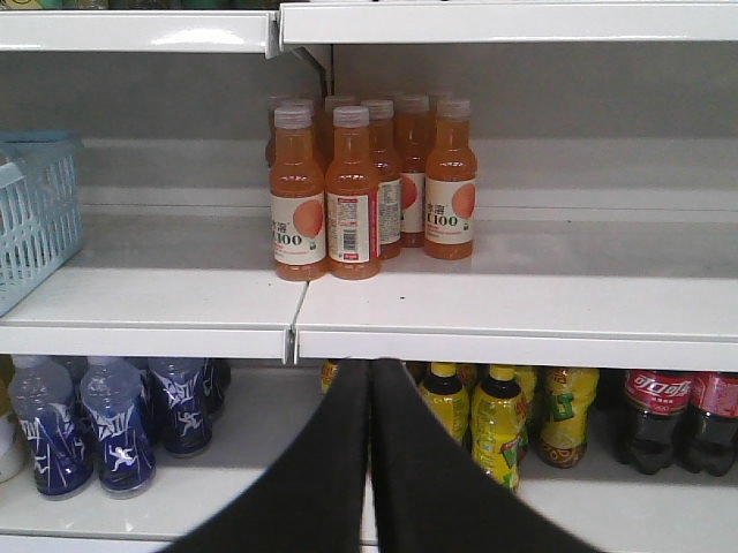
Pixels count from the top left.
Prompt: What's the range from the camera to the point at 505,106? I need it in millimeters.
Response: The depth of the point at 505,106 is 816mm.

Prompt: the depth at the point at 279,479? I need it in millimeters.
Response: The camera is separated from the point at 279,479 by 73mm.

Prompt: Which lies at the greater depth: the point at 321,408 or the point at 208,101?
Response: Comparing the point at 321,408 with the point at 208,101, the object at greater depth is the point at 208,101.

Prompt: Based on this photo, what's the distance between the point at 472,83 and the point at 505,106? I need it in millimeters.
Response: The estimated distance from the point at 505,106 to the point at 472,83 is 58mm.

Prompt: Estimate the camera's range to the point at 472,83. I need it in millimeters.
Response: Looking through the camera, the point at 472,83 is about 808mm away.

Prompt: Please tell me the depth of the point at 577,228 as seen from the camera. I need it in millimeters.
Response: Looking through the camera, the point at 577,228 is about 833mm away.

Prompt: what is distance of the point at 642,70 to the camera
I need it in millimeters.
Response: From the viewpoint of this photo, the point at 642,70 is 782mm away.

